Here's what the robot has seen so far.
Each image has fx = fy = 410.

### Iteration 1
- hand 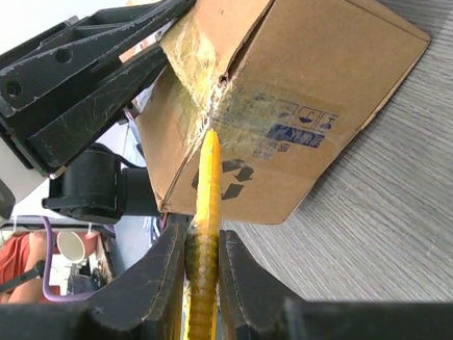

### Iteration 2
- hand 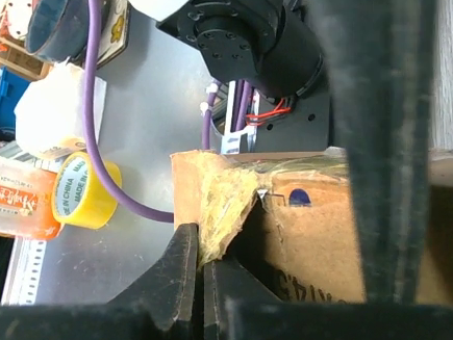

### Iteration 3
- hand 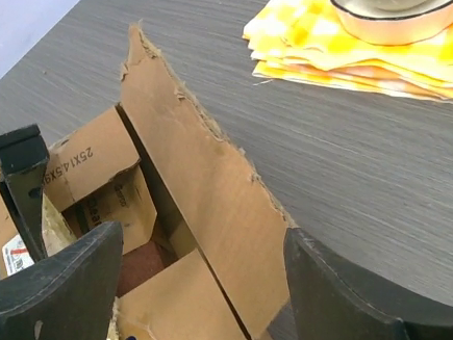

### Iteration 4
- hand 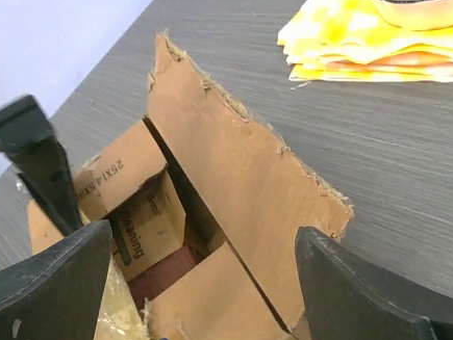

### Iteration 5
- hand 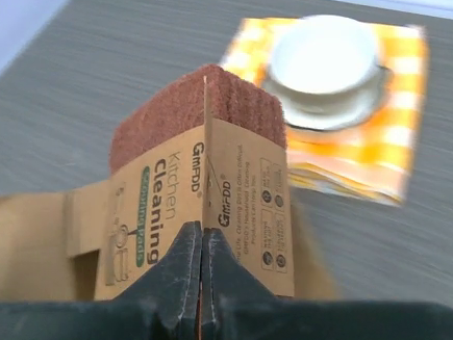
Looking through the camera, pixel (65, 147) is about 54.7 centimetres away.
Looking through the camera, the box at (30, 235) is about 34.8 centimetres away.
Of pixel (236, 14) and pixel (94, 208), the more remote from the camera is pixel (236, 14).
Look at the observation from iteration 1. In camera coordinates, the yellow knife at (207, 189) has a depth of 14.6 centimetres.
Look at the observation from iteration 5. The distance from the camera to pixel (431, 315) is 3.3 centimetres.
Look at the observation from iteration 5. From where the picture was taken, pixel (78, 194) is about 38.2 centimetres away.
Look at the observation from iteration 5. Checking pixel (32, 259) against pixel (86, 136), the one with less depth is pixel (32, 259).
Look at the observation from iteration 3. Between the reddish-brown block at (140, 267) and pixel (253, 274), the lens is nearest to pixel (253, 274).
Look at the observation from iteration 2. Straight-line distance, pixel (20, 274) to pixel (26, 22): 231.7 centimetres.
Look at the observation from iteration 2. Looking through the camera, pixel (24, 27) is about 244.9 centimetres away.
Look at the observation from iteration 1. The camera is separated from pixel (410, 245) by 21.2 centimetres.
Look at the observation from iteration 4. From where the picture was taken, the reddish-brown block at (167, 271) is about 30.2 centimetres away.
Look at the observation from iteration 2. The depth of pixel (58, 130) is 53.5 centimetres.
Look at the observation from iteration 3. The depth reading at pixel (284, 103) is 42.9 centimetres.
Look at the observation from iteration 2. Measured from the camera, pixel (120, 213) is 47.8 centimetres away.
